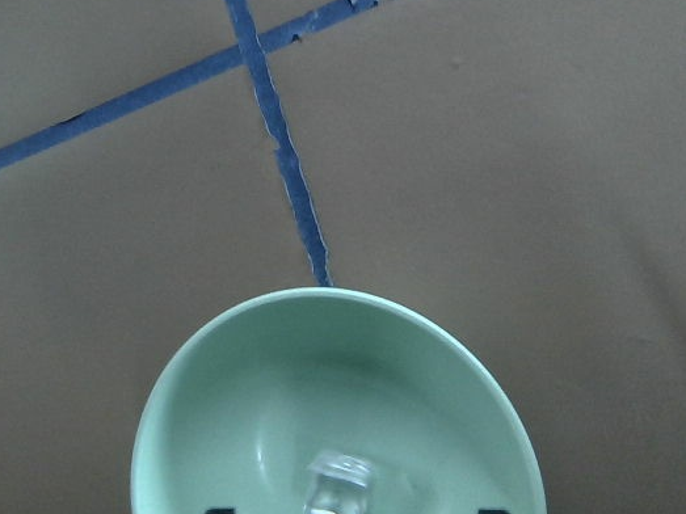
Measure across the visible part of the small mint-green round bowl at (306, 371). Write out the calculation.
Real span ≈ 12.2 cm
Edges: (146, 407), (512, 407)
Span in the image = 512 − 146 = 366 px
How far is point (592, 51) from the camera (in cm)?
23.5
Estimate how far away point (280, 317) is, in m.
0.21
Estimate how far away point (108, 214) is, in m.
0.29
